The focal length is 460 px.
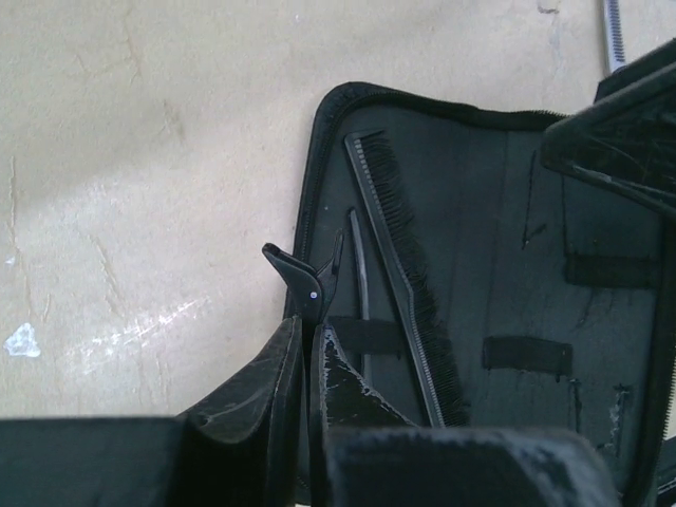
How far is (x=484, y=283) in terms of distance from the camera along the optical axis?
24.1cm

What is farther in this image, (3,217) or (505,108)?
(505,108)

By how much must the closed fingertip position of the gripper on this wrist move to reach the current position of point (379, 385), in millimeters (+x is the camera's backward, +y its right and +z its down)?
(-84, 31, 42)

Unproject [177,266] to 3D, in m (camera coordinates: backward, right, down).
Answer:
(-0.235, -0.083, 0.007)

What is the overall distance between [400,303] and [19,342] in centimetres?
19.4

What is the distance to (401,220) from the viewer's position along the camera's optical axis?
9.42 inches

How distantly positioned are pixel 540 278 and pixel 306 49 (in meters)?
0.178

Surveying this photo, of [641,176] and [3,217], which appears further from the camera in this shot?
[3,217]

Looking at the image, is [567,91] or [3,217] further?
[567,91]

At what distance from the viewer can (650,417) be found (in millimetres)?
220

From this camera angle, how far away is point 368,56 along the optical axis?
0.837ft

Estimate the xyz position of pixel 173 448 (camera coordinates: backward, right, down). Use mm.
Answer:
(-35, -13, 15)

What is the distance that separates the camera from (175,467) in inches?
1.42

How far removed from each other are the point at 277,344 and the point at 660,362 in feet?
0.675

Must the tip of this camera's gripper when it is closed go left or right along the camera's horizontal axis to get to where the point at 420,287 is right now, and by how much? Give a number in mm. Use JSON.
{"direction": "right", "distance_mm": 53}

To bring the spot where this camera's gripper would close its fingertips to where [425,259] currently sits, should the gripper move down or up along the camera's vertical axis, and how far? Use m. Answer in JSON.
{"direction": "up", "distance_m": 0.022}

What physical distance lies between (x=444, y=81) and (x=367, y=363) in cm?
16.3

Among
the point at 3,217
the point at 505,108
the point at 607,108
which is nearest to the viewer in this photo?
the point at 607,108

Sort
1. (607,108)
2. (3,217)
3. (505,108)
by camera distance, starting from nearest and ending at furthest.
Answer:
1. (607,108)
2. (3,217)
3. (505,108)

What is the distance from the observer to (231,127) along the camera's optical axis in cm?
24.4

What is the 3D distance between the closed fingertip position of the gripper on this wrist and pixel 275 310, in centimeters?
9.3

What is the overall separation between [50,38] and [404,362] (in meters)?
0.253

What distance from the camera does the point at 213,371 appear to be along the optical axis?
0.762 feet

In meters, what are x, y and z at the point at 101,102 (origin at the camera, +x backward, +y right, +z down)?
(-0.238, -0.125, -0.080)

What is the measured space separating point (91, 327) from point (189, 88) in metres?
0.136

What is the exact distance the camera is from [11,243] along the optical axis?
0.227m

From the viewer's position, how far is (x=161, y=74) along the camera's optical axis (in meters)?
0.243
